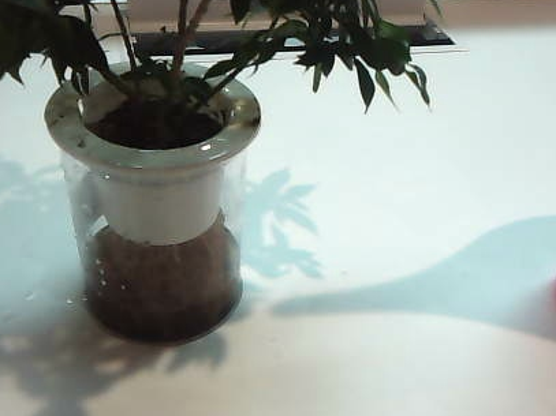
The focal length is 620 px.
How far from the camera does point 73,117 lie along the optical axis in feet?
1.056

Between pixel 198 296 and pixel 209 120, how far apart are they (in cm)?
10.9

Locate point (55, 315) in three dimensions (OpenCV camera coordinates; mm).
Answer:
(-143, 69, 399)

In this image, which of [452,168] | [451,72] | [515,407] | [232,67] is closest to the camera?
[232,67]

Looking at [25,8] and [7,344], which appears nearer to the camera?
[25,8]

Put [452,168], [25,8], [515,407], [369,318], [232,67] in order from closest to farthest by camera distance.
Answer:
[25,8] < [232,67] < [515,407] < [369,318] < [452,168]

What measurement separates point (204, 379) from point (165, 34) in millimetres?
499

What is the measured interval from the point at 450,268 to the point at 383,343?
0.095 metres

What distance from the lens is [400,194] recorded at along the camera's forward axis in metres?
0.524

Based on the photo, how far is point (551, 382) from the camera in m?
0.386

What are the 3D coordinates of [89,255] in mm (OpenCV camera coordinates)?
(-113, 29, 374)

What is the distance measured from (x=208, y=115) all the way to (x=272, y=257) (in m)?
0.140

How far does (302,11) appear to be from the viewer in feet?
0.891

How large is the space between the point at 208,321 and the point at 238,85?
14.9 cm

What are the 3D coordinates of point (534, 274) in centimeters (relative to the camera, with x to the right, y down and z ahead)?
(19.1, 5.0, 45.9)

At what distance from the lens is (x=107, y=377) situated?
36.6 centimetres

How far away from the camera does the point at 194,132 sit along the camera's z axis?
1.132 feet

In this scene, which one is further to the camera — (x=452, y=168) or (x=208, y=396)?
(x=452, y=168)

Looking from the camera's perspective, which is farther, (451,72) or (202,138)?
(451,72)

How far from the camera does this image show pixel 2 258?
434 millimetres

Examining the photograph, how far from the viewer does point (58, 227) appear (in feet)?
1.517

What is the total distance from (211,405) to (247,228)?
0.156m

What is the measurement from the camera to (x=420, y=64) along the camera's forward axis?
714 mm
